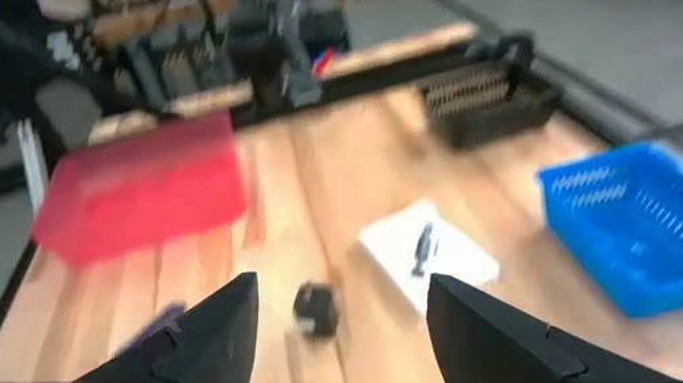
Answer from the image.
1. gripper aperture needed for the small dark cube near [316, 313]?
The small dark cube near [316, 313] is approximately 3.5 cm in width.
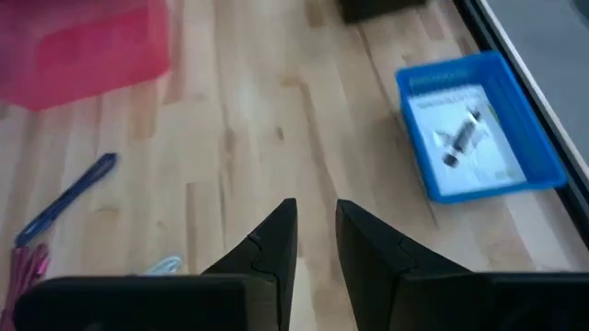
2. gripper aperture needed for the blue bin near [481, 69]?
The blue bin near [481, 69] is approximately 11.8 cm in width.
